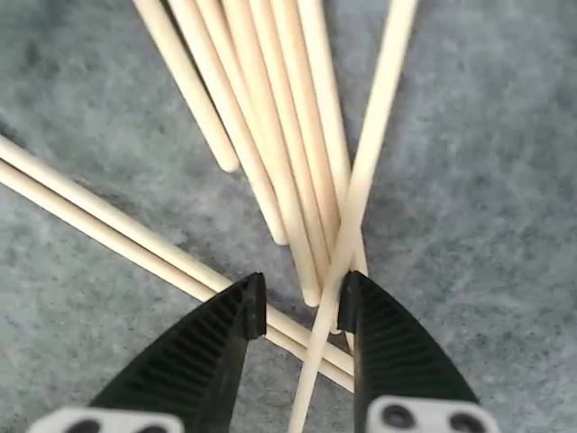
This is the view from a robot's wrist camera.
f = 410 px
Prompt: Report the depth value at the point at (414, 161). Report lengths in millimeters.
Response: 117mm.

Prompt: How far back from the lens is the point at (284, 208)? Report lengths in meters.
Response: 0.120m.

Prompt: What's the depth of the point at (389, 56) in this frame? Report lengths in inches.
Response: 4.0in.

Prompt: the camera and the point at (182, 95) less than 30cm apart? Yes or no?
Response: Yes.

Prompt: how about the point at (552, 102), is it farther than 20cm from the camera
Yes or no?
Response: No.

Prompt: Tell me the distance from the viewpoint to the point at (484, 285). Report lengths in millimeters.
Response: 134mm.

